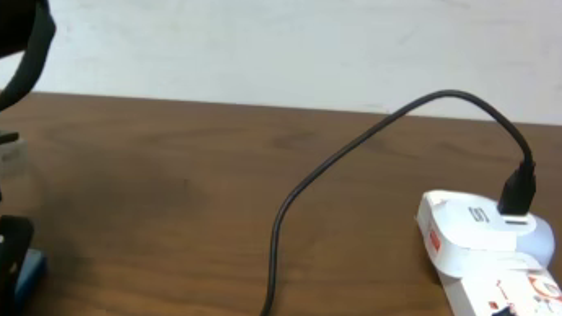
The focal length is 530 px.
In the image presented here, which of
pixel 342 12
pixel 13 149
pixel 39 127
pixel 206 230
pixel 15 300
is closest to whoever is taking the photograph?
pixel 15 300

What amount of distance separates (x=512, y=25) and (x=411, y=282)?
346mm

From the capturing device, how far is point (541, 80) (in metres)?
0.62

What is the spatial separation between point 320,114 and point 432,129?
121 mm

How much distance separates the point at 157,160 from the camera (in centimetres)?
49.5

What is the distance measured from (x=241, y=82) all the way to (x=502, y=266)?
1.183 ft

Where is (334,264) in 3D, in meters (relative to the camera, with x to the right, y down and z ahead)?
(0.037, 0.076, 0.384)

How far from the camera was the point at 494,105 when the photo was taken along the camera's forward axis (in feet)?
2.09

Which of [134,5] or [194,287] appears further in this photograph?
[134,5]

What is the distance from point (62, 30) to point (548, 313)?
53.0cm

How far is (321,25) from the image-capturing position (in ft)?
1.93

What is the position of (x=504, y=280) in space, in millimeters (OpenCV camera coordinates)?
(136, 76, 344)

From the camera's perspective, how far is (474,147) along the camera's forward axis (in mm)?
571

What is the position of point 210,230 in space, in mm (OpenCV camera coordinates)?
(-55, 56, 406)

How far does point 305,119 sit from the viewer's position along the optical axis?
59.9cm

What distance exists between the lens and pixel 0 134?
29.4cm

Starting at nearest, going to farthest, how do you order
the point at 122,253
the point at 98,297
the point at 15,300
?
the point at 15,300 → the point at 98,297 → the point at 122,253

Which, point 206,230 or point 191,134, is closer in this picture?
point 206,230

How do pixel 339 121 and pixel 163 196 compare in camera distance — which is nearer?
pixel 163 196

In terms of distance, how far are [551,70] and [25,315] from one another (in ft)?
1.90

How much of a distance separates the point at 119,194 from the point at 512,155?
1.262 feet

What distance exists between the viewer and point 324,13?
1.908 ft

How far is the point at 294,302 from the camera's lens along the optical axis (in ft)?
1.14
